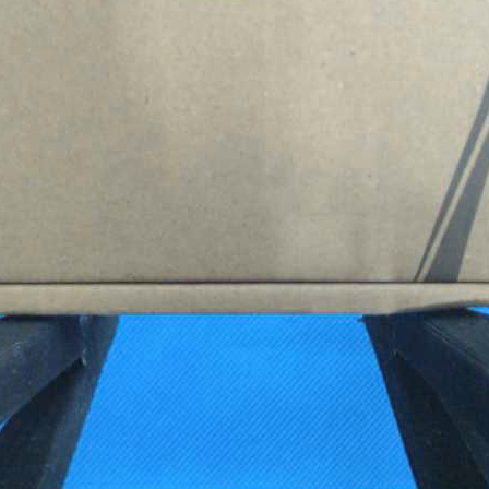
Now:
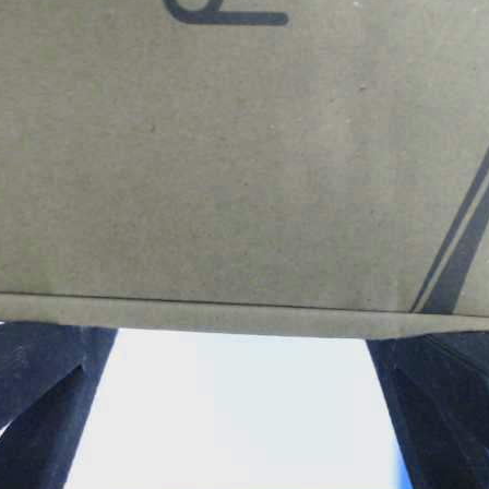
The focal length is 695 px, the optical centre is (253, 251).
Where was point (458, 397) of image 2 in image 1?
on the gripper
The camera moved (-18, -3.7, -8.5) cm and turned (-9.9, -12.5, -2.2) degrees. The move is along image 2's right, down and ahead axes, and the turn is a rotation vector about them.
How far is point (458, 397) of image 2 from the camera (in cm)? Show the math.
Same point in image 1: it moves with the camera, so can't triangulate
Estimated depth ≈ 9.9 cm
